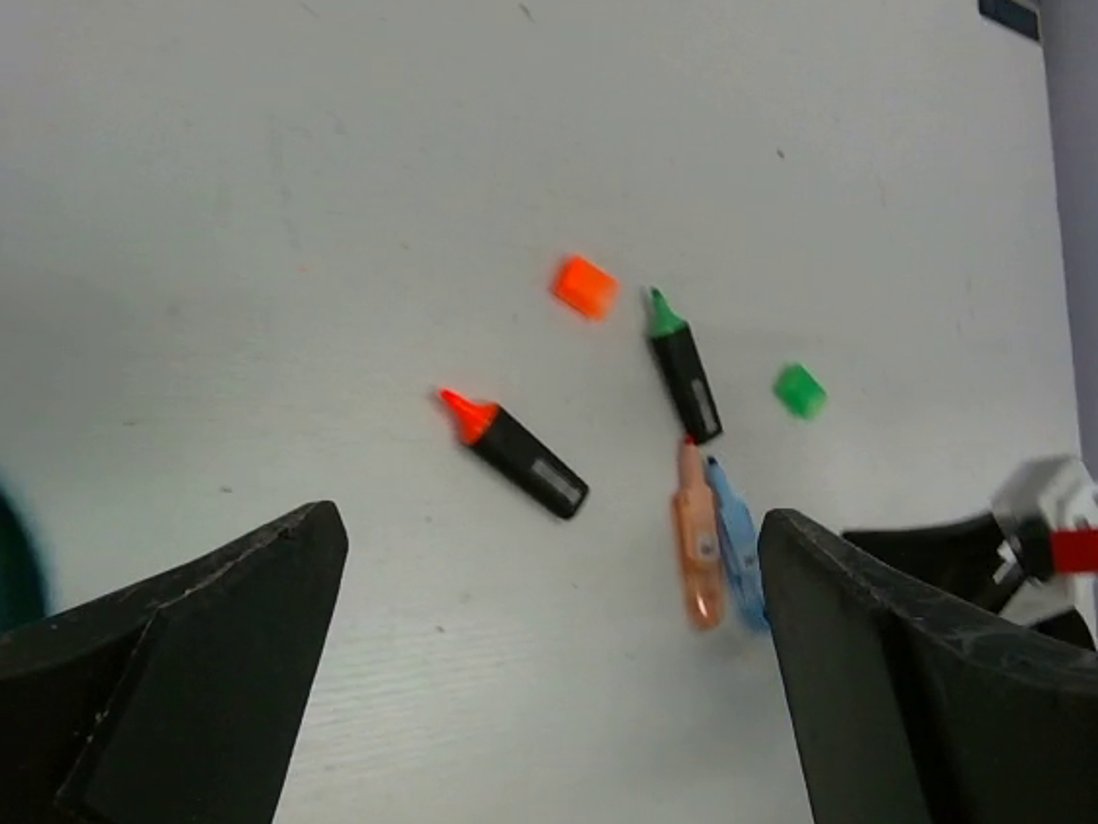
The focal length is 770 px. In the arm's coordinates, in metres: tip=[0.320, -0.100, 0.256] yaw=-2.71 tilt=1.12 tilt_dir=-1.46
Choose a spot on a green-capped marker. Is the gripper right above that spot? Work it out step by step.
Green-capped marker: at (670, 334)
Going straight down, the gripper lands at: (282, 536)
Gap right in the picture: about 0.210 m
Gap up in the picture: about 0.120 m
Picture right, in the arm's axes = (cos(yaw), sin(yaw)) = (cos(-2.71), sin(-2.71)) = (-0.908, -0.418)
Picture up, in the arm's axes = (-sin(yaw), cos(yaw)) = (0.418, -0.908)
Move = gap right * picture right + gap up * picture up = 0.210 * (-0.908, -0.418) + 0.120 * (0.418, -0.908) = (-0.141, -0.197) m
Target = tip + move = (0.320, -0.100) + (-0.141, -0.197) = (0.179, -0.297) m
Length of the move = sqrt((-0.141)^2 + (-0.197)^2) = 0.242 m
Lined up (within 0.02 m)? 0.242 >= 0.02, so no
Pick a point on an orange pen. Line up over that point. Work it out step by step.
Orange pen: at (692, 503)
Going straight down, the gripper lands at: (282, 536)
Gap right in the picture: about 0.231 m
Gap up in the picture: about 0.021 m
Picture right, in the arm's axes = (cos(yaw), sin(yaw)) = (cos(-2.71), sin(-2.71)) = (-0.908, -0.418)
Picture up, in the arm's axes = (-sin(yaw), cos(yaw)) = (0.418, -0.908)
Move = gap right * picture right + gap up * picture up = 0.231 * (-0.908, -0.418) + 0.021 * (0.418, -0.908) = (-0.201, -0.116) m
Target = tip + move = (0.320, -0.100) + (-0.201, -0.116) = (0.119, -0.216) m
Length of the move = sqrt((-0.201)^2 + (-0.116)^2) = 0.232 m
Lined up already (within 0.02 m)? 0.232 >= 0.02, so no
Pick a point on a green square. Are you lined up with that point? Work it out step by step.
Green square: at (799, 392)
Going straight down, the gripper lands at: (282, 536)
Gap right in the picture: about 0.323 m
Gap up in the picture: about 0.098 m
Picture right, in the arm's axes = (cos(yaw), sin(yaw)) = (cos(-2.71), sin(-2.71)) = (-0.908, -0.418)
Picture up, in the arm's axes = (-sin(yaw), cos(yaw)) = (0.418, -0.908)
Move = gap right * picture right + gap up * picture up = 0.323 * (-0.908, -0.418) + 0.098 * (0.418, -0.908) = (-0.252, -0.224) m
Target = tip + move = (0.320, -0.100) + (-0.252, -0.224) = (0.068, -0.324) m
Length of the move = sqrt((-0.252)^2 + (-0.224)^2) = 0.337 m
Lined up (within 0.02 m)? 0.337 >= 0.02, so no
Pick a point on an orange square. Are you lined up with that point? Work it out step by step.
Orange square: at (583, 285)
Going straight down, the gripper lands at: (282, 536)
Gap right in the picture: about 0.149 m
Gap up in the picture: about 0.140 m
Picture right, in the arm's axes = (cos(yaw), sin(yaw)) = (cos(-2.71), sin(-2.71)) = (-0.908, -0.418)
Picture up, in the arm's axes = (-sin(yaw), cos(yaw)) = (0.418, -0.908)
Move = gap right * picture right + gap up * picture up = 0.149 * (-0.908, -0.418) + 0.140 * (0.418, -0.908) = (-0.077, -0.189) m
Target = tip + move = (0.320, -0.100) + (-0.077, -0.189) = (0.243, -0.289) m
Length of the move = sqrt((-0.077)^2 + (-0.189)^2) = 0.204 m
Lined up (within 0.02 m)? 0.204 >= 0.02, so no
